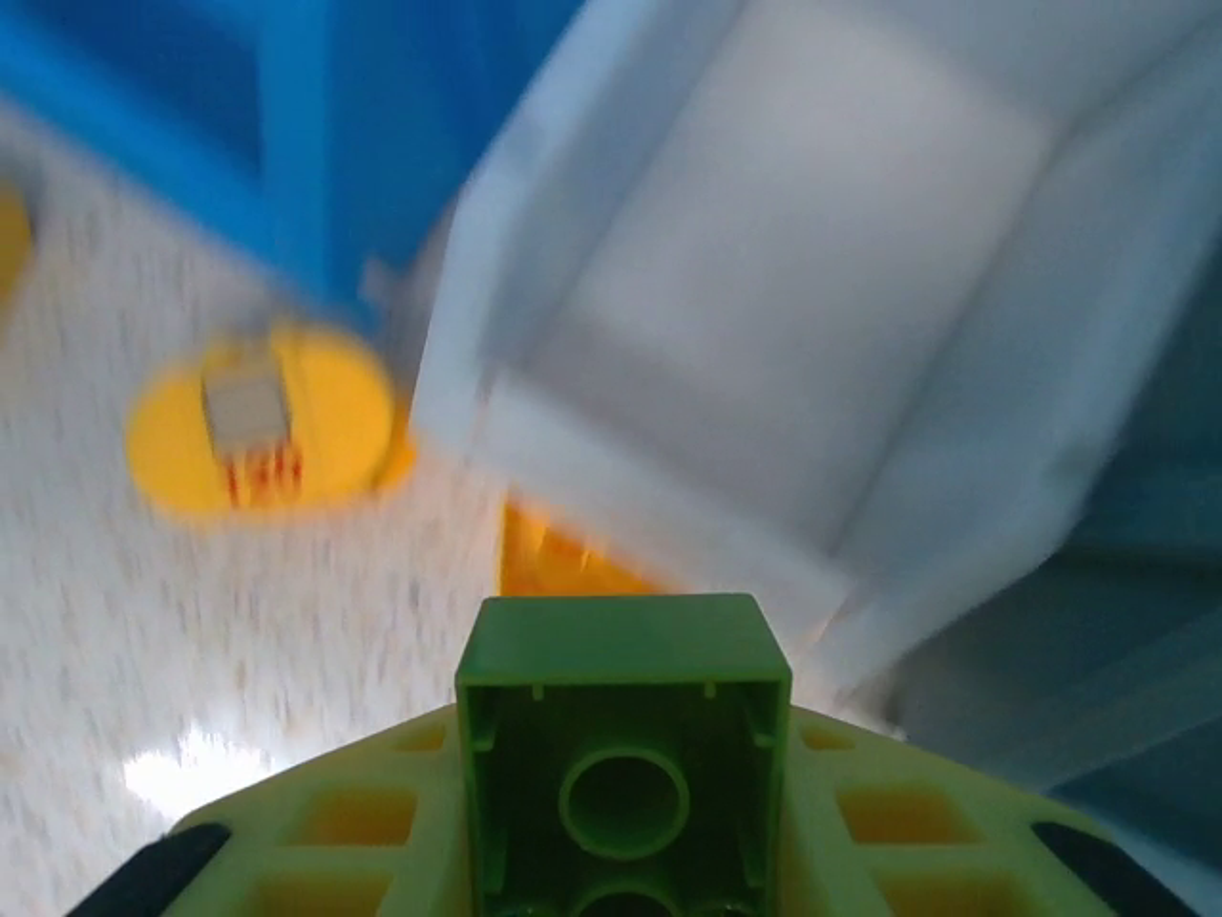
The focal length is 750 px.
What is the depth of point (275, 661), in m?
0.201
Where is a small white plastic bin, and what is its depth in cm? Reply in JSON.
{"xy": [816, 281], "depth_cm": 21.0}
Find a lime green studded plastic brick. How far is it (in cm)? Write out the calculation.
Location: (625, 721)
Edge pixels: (463, 756), (783, 756)
Size in the image = 783 - 463 = 320 px
True size ≈ 3.0 cm
Depth = focal length · true size / size in the image = 750 · 3.0 / 320 = 7.0 cm
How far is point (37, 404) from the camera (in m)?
0.204
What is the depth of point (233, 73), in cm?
20.8
